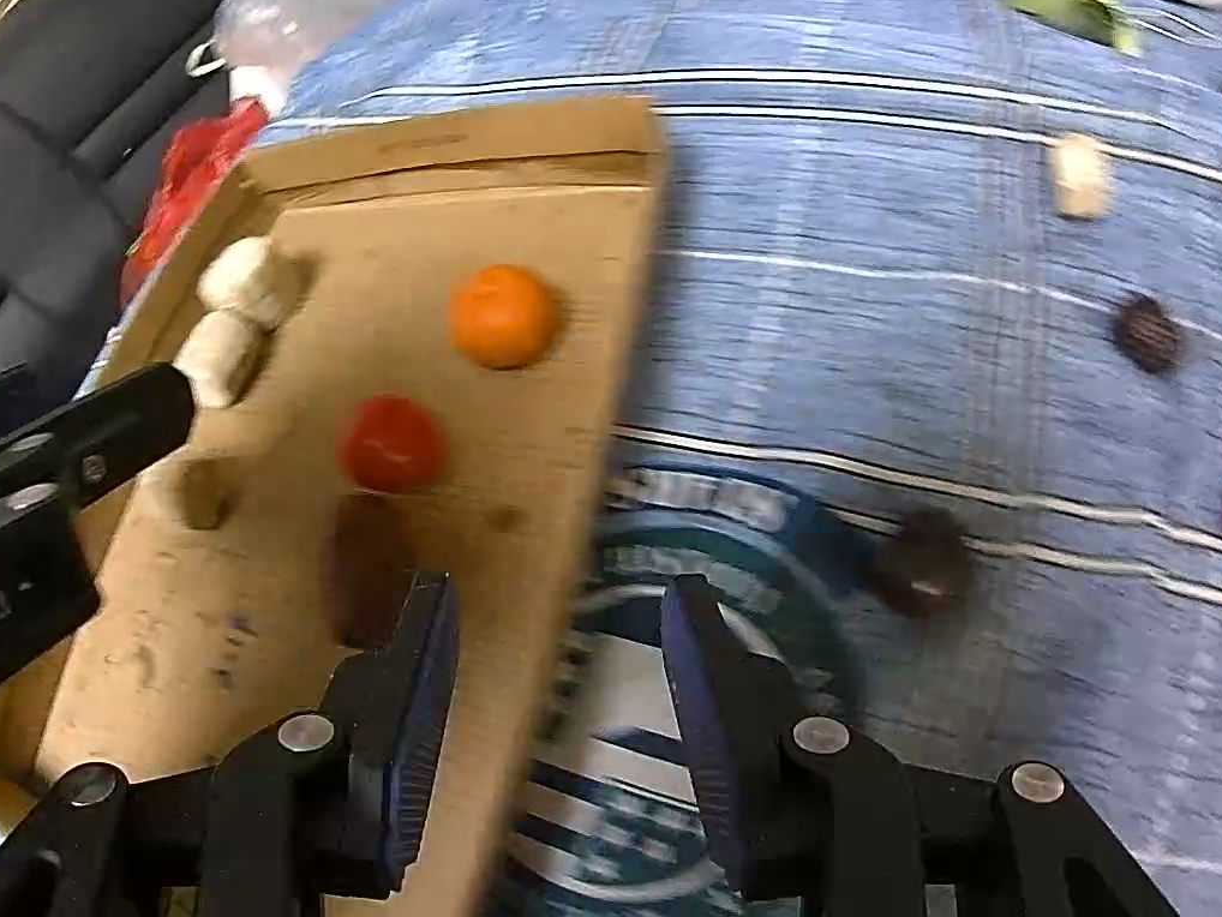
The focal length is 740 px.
Since the cardboard tray at (208,636) won't move, the dark round fruit at (922,567) must go to the left in the image to meet it.
compared to the tomato at (395,447), the dark round fruit at (922,567) is more to the right in this shot.
Vertical direction in the photo, the cardboard tray at (208,636) to the tomato at (395,447): up.
